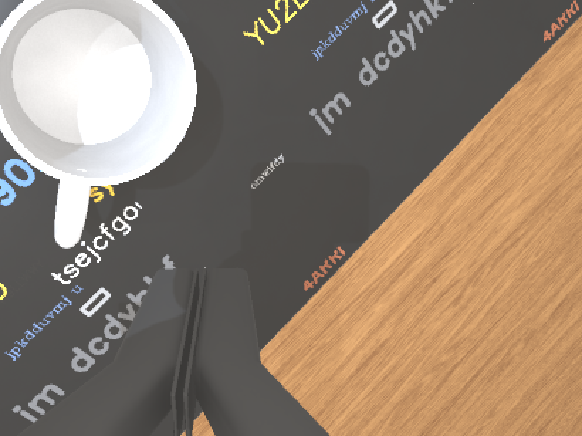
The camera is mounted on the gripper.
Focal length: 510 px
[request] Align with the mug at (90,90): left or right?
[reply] left
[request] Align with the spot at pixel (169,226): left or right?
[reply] left
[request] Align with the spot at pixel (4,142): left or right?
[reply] left
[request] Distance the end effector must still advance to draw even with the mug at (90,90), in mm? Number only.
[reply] 169
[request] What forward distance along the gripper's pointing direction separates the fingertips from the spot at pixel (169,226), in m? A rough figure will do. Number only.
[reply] 0.18
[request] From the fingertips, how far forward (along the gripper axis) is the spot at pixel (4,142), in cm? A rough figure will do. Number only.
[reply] 16
